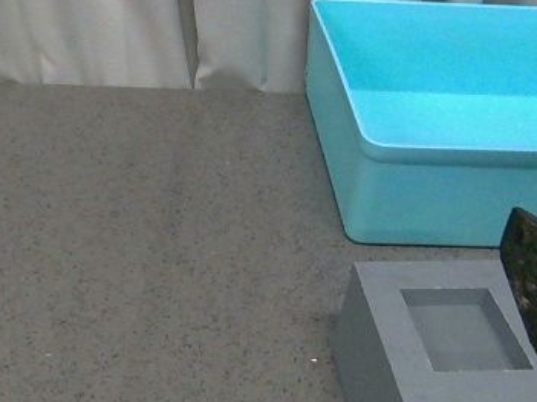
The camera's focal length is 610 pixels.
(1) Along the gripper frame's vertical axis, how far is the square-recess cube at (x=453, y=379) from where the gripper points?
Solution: Down 17.9 centimeters
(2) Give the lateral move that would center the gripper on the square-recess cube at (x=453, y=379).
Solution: Right 11.7 centimeters
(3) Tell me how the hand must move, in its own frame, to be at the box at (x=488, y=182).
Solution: Right 20.1 centimeters, down 17.7 centimeters, forward 26.1 centimeters
